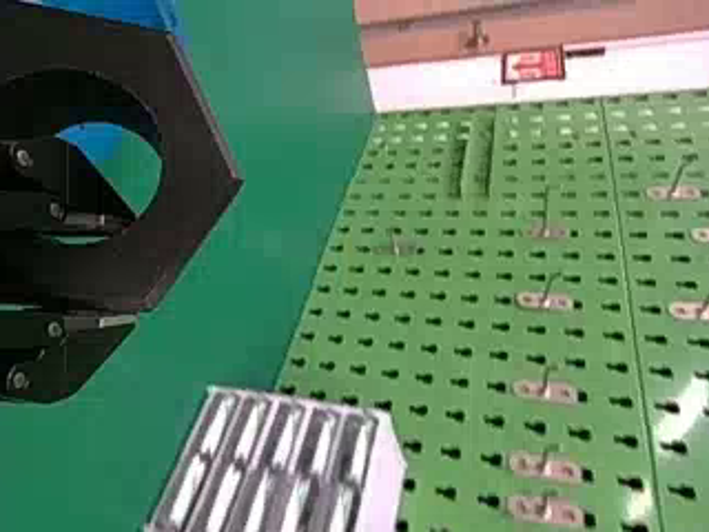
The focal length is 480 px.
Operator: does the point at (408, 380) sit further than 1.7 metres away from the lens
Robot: nope
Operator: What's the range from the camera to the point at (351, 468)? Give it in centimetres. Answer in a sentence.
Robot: The estimated depth of the point at (351, 468) from the camera is 45.7 centimetres.
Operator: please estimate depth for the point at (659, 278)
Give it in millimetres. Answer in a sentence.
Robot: The point at (659, 278) sits 723 millimetres from the camera.
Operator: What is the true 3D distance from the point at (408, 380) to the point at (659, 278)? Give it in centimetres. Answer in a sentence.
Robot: A string stretched from the point at (408, 380) to the point at (659, 278) would measure 39.8 centimetres.
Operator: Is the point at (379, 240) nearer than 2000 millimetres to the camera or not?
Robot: yep
